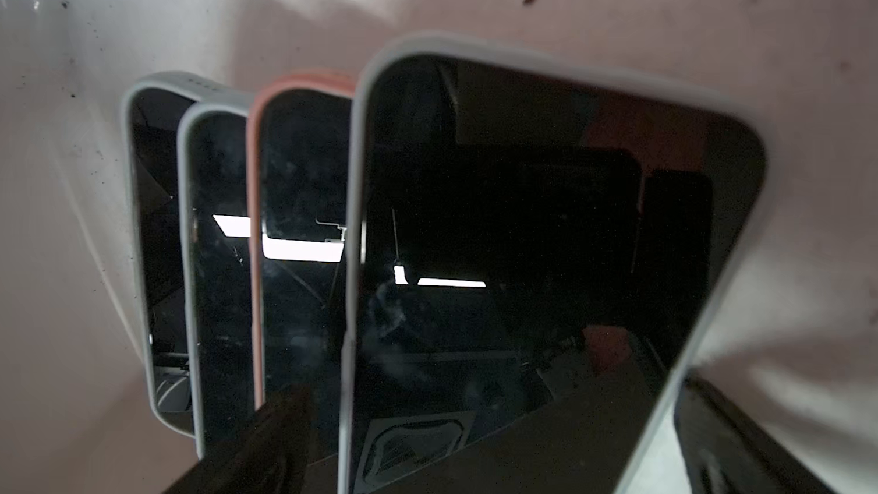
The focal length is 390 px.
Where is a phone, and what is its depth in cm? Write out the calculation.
Position in the image: (528, 253)
Edges: (347, 286), (715, 301)
Size in pixels = √((715 - 347)² + (301 - 286)²) = 368 px
Actual size ≈ 8.3 cm
Depth = focal length · actual size / size in pixels = 390 · 8.3 / 368 = 8.8 cm
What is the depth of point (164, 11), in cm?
14.1
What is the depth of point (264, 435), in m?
0.078
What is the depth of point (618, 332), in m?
0.090
